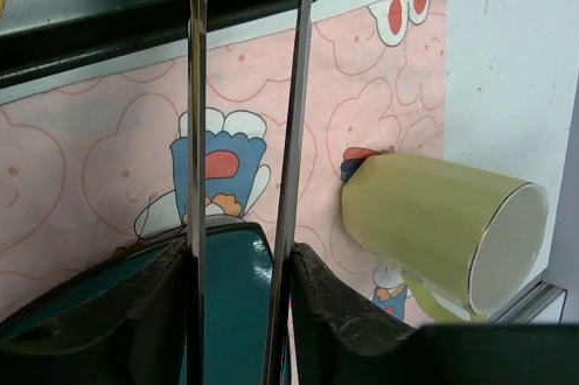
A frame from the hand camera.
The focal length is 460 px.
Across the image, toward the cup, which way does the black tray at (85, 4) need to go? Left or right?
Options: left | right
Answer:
right
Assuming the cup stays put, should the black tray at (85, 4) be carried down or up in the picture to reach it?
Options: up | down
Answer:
down
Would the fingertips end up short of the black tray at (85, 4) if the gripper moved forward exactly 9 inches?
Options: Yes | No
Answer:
No
